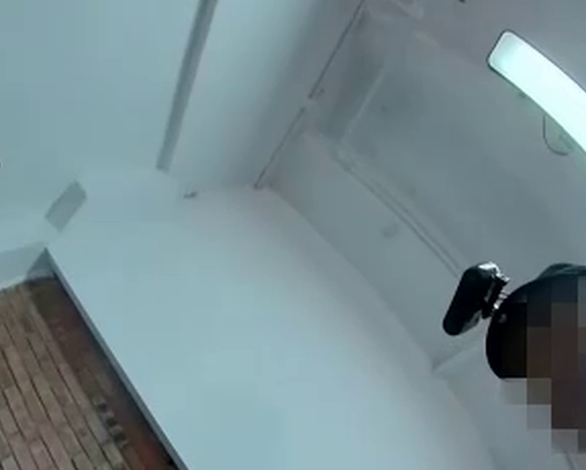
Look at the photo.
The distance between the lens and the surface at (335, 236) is 208.0 centimeters.
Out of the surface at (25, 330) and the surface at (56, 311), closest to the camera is the surface at (25, 330).
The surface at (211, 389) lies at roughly 93.4 centimeters from the camera.
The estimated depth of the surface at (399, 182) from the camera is 190.2 centimeters.
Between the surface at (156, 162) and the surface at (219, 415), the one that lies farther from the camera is the surface at (156, 162).
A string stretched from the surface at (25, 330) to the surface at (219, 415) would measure 81.2 centimeters.
